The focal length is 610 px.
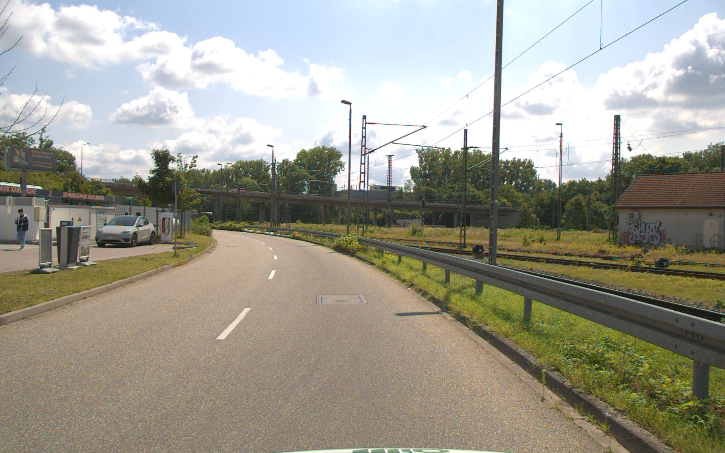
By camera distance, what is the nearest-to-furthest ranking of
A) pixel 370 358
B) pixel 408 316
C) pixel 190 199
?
pixel 370 358 → pixel 408 316 → pixel 190 199

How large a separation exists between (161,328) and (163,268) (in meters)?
11.5

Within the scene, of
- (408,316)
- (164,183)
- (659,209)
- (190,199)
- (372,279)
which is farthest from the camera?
(659,209)

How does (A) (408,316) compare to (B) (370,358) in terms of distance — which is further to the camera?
(A) (408,316)

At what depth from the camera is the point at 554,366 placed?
613 cm

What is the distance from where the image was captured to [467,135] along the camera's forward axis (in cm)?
4598

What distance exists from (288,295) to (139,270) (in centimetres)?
729

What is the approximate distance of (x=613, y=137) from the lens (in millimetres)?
60639

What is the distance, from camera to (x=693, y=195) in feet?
166

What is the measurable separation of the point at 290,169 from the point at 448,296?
186ft

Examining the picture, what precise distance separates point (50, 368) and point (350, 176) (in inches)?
1565

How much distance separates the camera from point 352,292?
1381cm

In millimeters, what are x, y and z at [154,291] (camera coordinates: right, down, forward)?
(-4914, 1514, 13986)

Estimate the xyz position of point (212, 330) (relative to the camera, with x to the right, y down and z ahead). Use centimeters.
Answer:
(-226, 148, 882)

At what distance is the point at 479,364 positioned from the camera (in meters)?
6.73

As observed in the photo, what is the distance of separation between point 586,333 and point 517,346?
929 mm

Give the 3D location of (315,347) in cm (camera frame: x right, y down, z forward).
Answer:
(-67, 149, 767)

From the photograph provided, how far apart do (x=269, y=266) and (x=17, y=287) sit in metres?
10.3

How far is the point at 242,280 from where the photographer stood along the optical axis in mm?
16795

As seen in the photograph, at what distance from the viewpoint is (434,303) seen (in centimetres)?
1197

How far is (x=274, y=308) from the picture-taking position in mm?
11092

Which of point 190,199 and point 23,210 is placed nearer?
point 23,210

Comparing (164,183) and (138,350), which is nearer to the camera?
(138,350)
